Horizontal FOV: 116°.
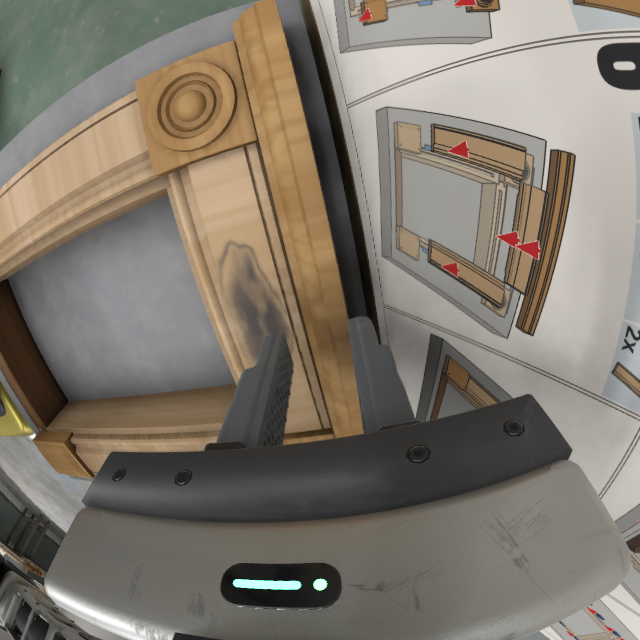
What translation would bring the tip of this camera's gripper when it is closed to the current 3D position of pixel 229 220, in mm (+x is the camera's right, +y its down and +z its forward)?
(-48, -64, 4)

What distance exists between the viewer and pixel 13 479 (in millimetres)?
2145

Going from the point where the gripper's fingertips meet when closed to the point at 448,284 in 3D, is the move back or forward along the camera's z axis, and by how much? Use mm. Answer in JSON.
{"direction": "back", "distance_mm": 37}

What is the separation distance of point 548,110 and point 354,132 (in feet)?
0.291

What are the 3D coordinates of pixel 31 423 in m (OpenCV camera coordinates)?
(-0.369, 0.132, 0.267)

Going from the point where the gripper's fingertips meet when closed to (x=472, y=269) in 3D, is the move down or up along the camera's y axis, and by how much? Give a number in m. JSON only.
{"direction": "up", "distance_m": 0.029}

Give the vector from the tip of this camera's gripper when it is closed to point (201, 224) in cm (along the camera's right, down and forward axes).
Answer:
(-6.6, -6.4, 0.8)

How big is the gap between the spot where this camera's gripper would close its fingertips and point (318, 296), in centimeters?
2.3

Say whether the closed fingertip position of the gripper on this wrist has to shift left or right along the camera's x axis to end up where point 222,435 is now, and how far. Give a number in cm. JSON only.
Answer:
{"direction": "left", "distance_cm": 3.0}

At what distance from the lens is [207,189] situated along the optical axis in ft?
0.489

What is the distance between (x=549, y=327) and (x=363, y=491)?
77mm

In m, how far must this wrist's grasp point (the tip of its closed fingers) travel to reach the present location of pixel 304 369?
0.050

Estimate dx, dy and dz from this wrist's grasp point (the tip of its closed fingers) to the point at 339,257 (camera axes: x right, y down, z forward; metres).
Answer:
(0.011, -0.047, 0.028)

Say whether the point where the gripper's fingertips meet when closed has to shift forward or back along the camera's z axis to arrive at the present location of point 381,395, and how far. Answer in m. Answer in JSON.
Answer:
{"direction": "back", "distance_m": 0.061}

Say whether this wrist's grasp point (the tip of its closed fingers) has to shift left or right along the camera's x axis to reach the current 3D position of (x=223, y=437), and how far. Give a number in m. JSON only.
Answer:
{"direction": "left", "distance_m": 0.029}

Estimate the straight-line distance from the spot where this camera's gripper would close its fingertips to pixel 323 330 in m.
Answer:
0.015

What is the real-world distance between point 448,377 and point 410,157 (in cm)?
9.7

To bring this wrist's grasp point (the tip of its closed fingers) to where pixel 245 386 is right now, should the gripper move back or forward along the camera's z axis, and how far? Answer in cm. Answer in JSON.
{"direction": "back", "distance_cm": 4.1}

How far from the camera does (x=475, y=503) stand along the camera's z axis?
41mm

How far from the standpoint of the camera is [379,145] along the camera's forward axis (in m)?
0.115
